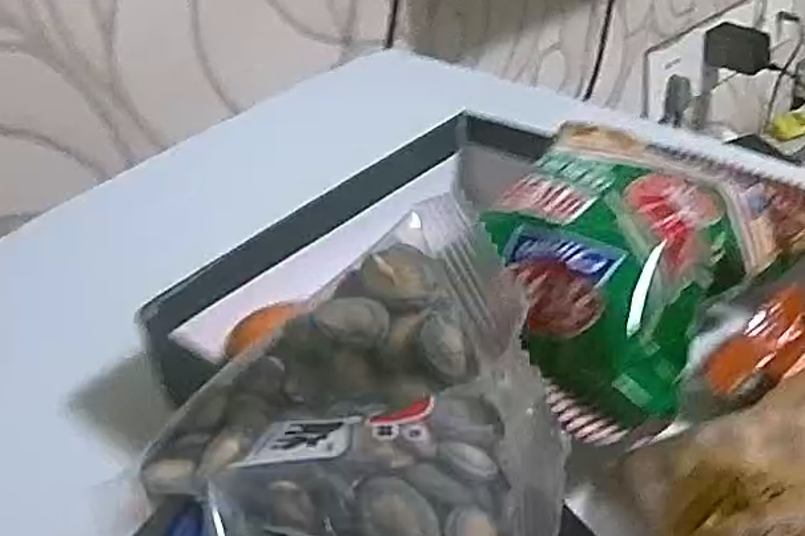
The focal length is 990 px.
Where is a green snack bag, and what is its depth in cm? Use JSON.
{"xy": [622, 240], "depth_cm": 27.0}
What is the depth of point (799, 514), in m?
0.208
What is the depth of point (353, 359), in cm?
15.8
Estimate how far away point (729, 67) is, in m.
1.022
